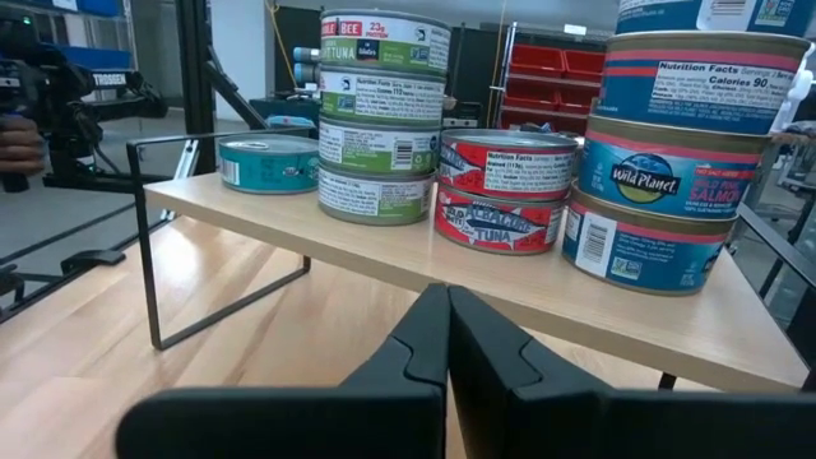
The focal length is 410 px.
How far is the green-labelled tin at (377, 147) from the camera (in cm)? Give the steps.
Physical size ≈ 2.8 cm
Edges: (375, 172), (379, 126)
Size in the image = √((379 − 375)² + (172 − 126)²) = 46 px
Distance = focal length × physical size / size in the image = 410 × 2.8 / 46 = 25.0 cm
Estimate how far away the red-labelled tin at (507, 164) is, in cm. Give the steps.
Physical size ≈ 7.7 cm
Edges: (439, 159), (570, 169)
Size in the image = √((570 − 439)² + (169 − 159)²) = 131 px
Distance = focal length × physical size / size in the image = 410 × 7.7 / 131 = 24.1 cm
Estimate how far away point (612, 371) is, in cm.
39.4
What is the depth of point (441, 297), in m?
0.096
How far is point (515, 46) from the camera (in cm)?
417.5
